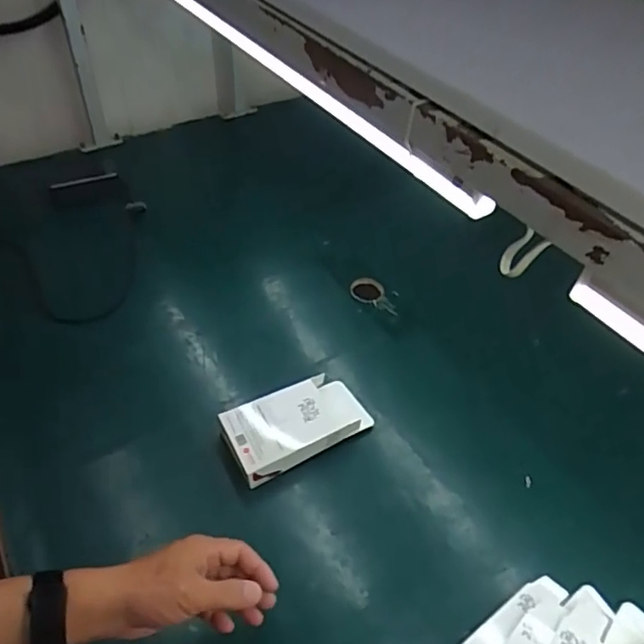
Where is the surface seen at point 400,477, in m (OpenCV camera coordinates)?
(0.099, 0.194, 0.716)

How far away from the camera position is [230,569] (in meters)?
0.514

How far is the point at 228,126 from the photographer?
1.260 meters

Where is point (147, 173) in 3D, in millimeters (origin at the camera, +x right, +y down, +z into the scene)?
(-355, -302, 1159)

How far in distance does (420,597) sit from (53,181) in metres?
0.931

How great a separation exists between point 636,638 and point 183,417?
0.559m

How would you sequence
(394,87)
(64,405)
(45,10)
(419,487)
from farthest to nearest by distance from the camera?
(45,10) > (64,405) > (419,487) > (394,87)

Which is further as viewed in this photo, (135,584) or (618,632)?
(618,632)

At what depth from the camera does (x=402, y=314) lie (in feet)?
2.918

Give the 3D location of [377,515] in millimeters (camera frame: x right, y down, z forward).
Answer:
(67, 232, 687)

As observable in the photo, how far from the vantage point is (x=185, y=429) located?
752 mm

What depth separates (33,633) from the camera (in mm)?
424

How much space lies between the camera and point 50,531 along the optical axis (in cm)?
65.3

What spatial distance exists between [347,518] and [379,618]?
0.115m

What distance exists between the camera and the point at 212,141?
122.9 centimetres

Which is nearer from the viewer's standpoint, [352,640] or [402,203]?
[352,640]

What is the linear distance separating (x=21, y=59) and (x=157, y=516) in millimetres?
910

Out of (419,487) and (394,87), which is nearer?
(394,87)

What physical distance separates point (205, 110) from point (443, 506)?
1047mm

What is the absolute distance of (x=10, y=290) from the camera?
889mm

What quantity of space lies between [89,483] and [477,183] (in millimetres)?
583

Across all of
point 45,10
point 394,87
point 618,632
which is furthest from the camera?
point 45,10

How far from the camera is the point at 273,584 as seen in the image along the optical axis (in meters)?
0.516
